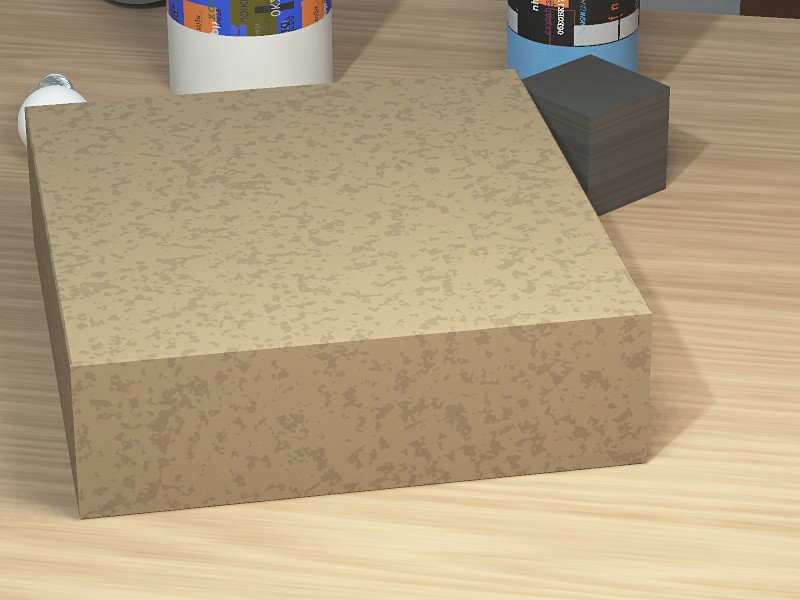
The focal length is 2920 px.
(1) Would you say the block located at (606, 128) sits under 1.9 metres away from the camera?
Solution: yes
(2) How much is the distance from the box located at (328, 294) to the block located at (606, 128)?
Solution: 0.22 metres
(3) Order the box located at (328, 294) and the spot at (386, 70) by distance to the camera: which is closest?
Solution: the box located at (328, 294)
